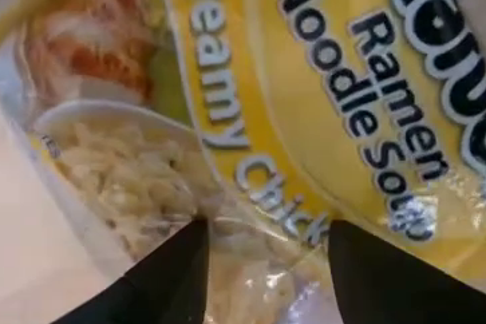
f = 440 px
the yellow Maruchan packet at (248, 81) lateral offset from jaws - 7 mm to the left
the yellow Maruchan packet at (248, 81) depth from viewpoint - 90 mm
